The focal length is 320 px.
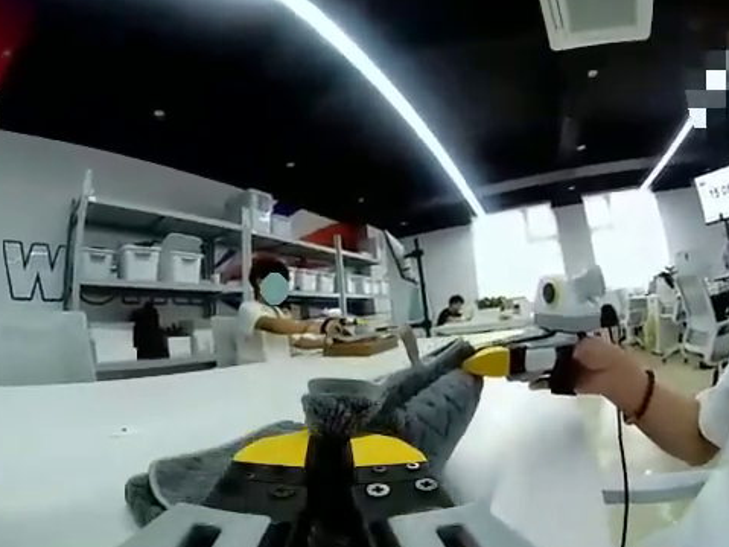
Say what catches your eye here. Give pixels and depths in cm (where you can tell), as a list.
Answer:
- grey quilted towel (429, 404): 22.6 cm
- white table (15, 457)
- seated person (274, 317)

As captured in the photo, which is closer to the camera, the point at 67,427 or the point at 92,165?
the point at 67,427

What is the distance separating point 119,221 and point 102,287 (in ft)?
2.052

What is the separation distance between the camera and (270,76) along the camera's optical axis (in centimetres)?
218.7

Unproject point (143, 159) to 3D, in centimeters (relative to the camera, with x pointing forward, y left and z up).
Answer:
(257.9, 221.5, 122.0)

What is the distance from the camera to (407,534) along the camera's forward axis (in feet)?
0.169

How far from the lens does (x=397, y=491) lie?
0.069m

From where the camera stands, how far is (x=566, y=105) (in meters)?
2.758

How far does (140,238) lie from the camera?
237.0cm

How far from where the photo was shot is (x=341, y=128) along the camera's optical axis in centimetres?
313.4

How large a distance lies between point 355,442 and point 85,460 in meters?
0.390

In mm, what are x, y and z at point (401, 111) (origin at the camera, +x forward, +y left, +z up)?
(2517, -345, 1385)

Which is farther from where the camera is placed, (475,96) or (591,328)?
(475,96)

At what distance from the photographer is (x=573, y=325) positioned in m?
0.302

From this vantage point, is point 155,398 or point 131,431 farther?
point 155,398

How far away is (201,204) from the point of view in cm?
309.1

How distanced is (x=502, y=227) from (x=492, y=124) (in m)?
2.540

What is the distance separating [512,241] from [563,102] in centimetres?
295.2
